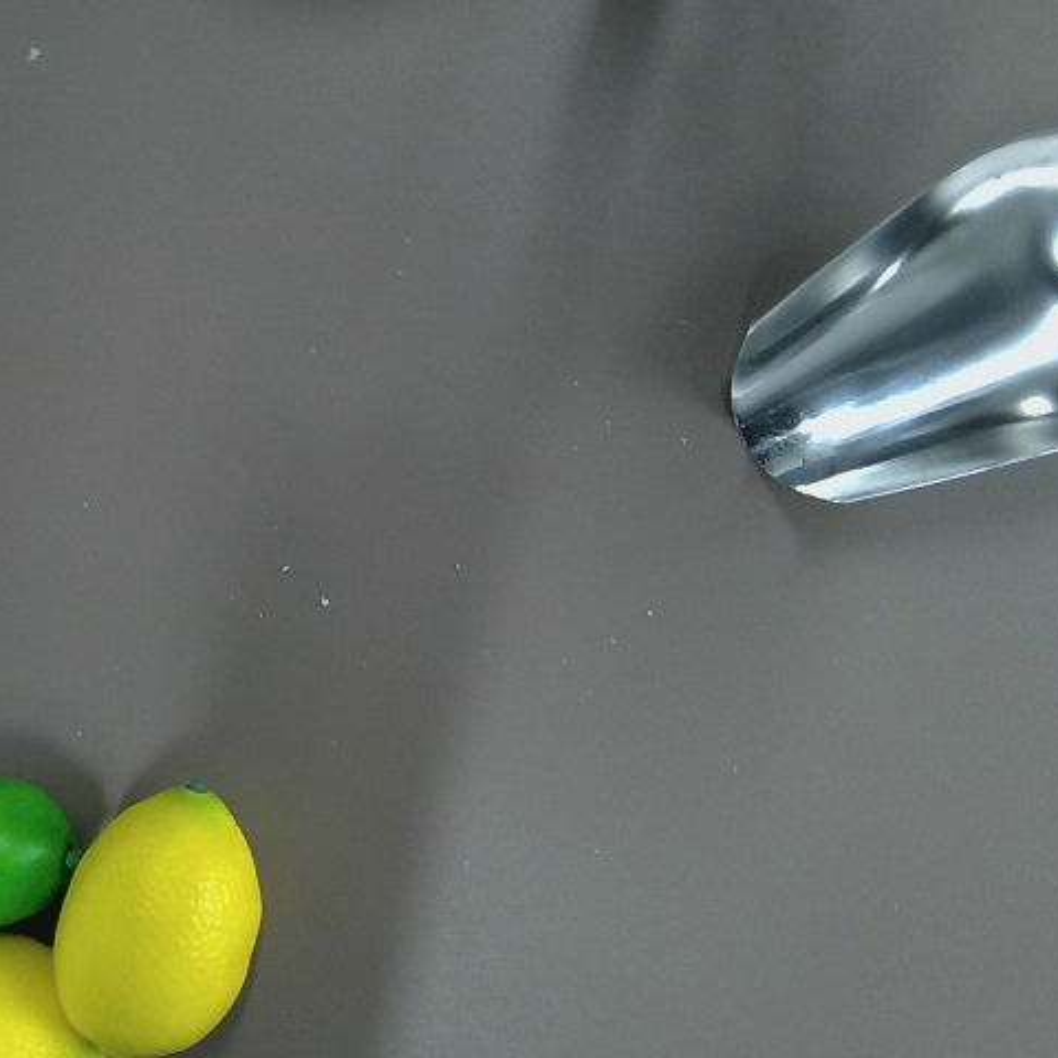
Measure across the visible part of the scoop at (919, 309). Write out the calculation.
Physical size: about 9.1 cm
Endpoints: (894, 212), (962, 475)
Apparent size = sqrt((962 - 894)^2 + (475 - 212)^2) = 272 px
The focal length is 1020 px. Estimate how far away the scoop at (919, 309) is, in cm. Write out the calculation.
Distance from the camera = focal length * physical size / apparent size = 1020 * 9.1 / 272 = 34.1 cm
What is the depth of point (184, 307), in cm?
39.4
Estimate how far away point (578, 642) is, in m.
0.37
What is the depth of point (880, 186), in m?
0.36
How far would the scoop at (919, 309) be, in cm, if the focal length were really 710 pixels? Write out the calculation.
Distance from the camera = focal length * physical size / apparent size = 710 * 9.1 / 272 = 23.8 cm
